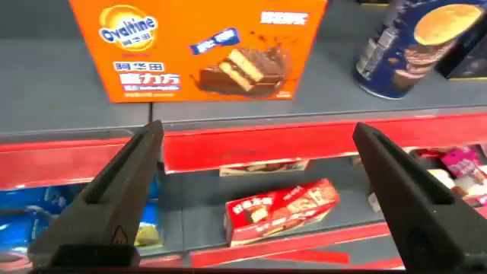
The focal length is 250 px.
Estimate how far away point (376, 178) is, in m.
0.102
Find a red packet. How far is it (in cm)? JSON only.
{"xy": [281, 209], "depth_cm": 50.3}
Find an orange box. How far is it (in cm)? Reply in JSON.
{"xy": [197, 49], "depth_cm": 20.3}
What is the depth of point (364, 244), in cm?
63.8
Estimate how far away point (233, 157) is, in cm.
24.6
